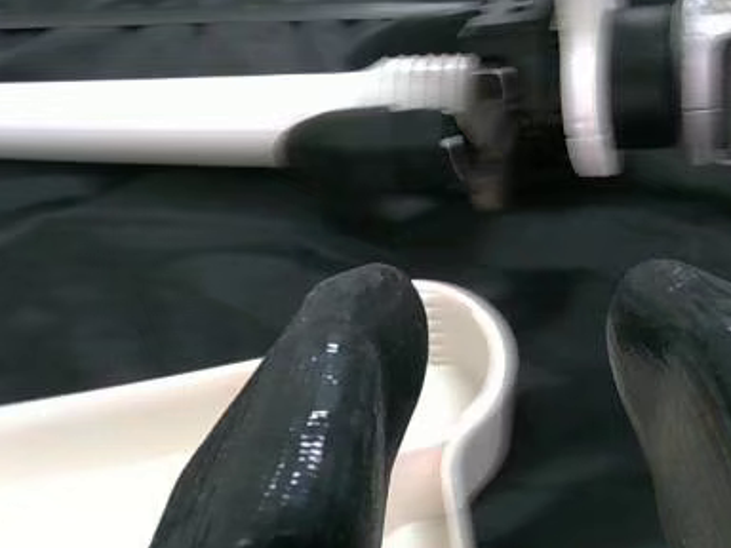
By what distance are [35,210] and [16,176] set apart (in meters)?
0.02

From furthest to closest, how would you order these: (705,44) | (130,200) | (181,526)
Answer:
(130,200) → (705,44) → (181,526)

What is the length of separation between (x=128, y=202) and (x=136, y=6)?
0.638 ft

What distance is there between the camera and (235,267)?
0.31 metres

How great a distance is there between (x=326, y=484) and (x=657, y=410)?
0.04m

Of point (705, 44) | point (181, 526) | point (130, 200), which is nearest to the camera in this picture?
point (181, 526)

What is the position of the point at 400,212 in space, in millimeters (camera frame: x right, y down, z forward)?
(14, -24, 296)

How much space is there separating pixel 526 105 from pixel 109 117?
0.17m

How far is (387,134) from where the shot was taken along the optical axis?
0.27m

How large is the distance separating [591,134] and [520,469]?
0.360 ft

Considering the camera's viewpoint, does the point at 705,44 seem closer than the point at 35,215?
Yes

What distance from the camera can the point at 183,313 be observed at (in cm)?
29.8

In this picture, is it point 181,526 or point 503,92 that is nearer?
point 181,526

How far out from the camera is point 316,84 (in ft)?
0.98

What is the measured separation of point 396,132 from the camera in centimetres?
27.2

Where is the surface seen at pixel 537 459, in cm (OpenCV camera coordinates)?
(5.1, 5.5, 22.5)

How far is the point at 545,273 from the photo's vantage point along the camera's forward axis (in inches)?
10.97

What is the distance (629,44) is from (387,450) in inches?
7.92

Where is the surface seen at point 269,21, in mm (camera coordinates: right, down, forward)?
(-54, -143, 441)

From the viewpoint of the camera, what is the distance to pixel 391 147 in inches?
10.73

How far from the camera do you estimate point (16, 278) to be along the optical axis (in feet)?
1.08

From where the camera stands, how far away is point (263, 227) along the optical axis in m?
0.32
